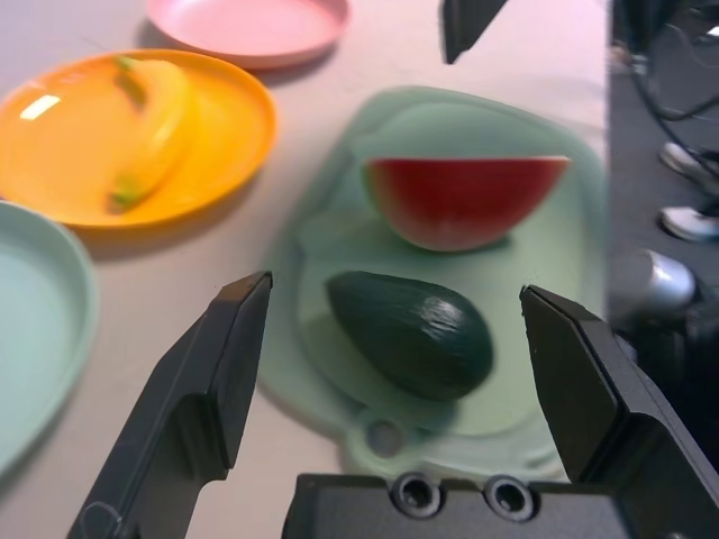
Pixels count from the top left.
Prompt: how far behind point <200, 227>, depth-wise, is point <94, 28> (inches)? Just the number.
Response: 5.1

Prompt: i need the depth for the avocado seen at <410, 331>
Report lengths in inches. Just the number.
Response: 8.2

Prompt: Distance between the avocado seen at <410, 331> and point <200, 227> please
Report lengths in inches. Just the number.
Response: 7.0

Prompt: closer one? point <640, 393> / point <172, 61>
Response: point <640, 393>

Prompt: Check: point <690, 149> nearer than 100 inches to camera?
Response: yes

